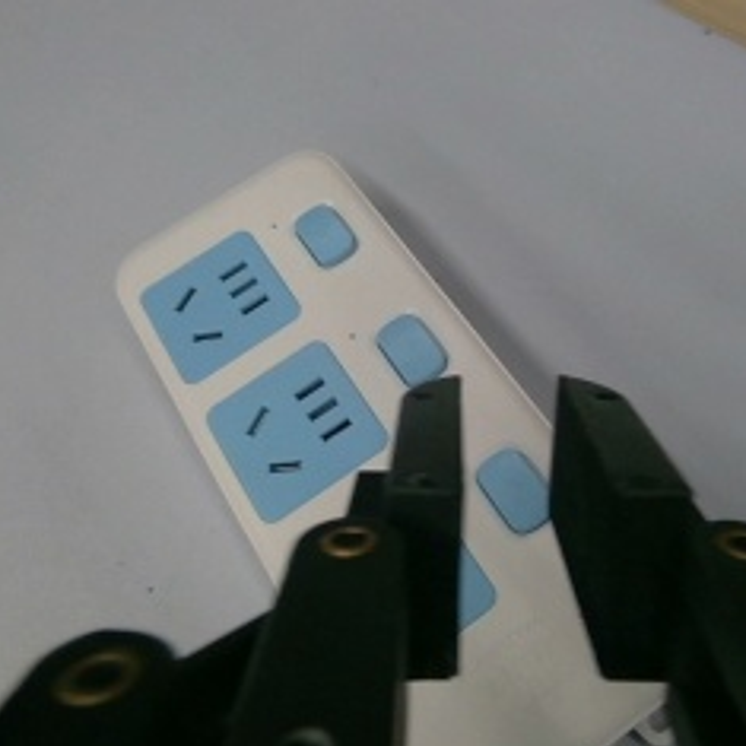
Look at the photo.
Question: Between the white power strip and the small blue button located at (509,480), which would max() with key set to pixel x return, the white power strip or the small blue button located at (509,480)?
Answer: The small blue button.

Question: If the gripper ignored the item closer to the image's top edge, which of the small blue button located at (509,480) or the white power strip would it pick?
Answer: The small blue button.

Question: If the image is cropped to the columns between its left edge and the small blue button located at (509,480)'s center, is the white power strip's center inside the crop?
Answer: Yes.

